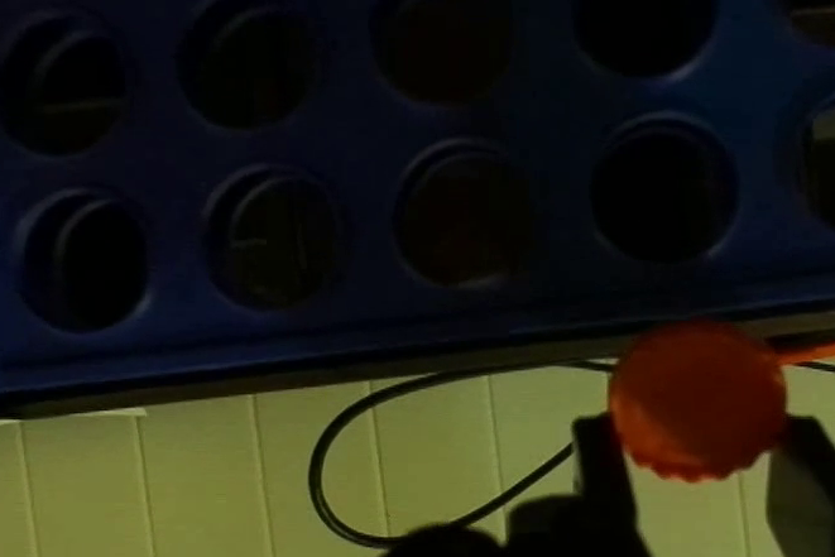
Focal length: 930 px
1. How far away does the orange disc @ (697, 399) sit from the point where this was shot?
Looks like 15.9 centimeters.
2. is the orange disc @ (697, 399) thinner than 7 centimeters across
yes
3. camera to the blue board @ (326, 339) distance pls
Depth: 16.3 centimeters.
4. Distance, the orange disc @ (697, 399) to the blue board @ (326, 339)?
It comes to 6.6 centimeters.
